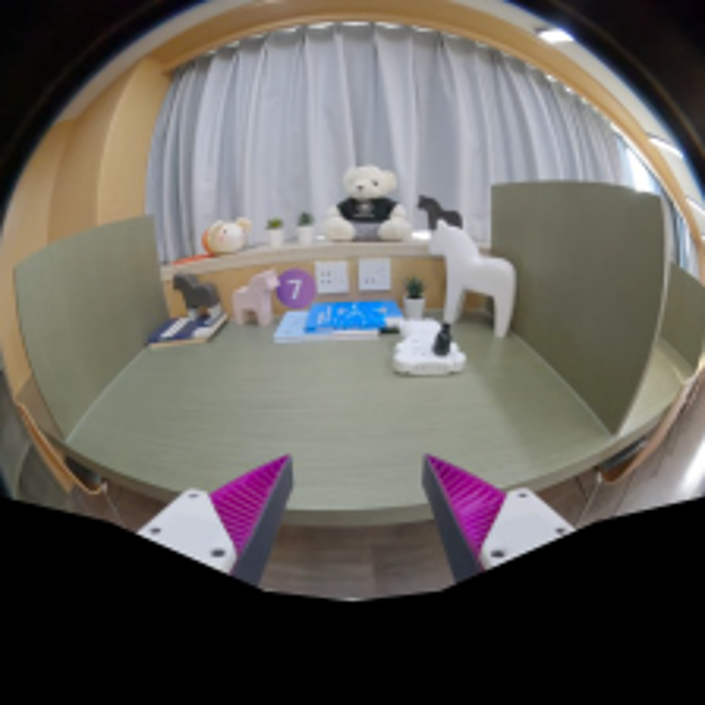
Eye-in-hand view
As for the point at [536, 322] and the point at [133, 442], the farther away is the point at [536, 322].
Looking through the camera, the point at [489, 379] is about 46.4 cm away.
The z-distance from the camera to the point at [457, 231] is 59.7 cm.
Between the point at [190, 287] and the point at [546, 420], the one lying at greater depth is the point at [190, 287].
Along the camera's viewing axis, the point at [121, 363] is 52.7 cm out.
